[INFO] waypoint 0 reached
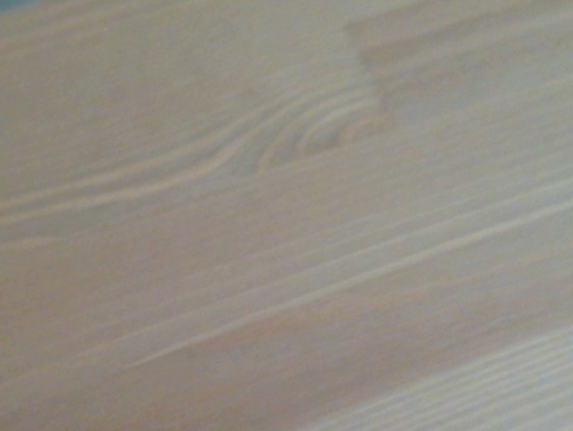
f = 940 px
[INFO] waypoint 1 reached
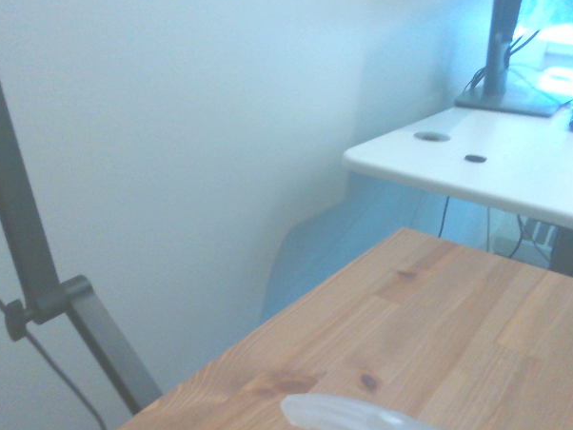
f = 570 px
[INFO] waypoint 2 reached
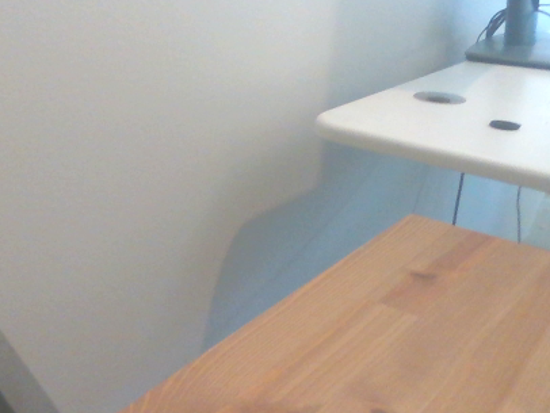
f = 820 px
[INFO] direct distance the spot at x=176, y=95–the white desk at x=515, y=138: 400 millimetres
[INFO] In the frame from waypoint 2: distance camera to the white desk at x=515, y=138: 982 millimetres
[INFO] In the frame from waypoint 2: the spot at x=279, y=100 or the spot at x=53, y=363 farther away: the spot at x=279, y=100
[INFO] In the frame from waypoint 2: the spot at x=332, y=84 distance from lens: 1214 millimetres
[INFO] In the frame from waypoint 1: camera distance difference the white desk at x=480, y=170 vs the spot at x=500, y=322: 391 millimetres
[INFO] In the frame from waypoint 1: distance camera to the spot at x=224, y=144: 894 millimetres
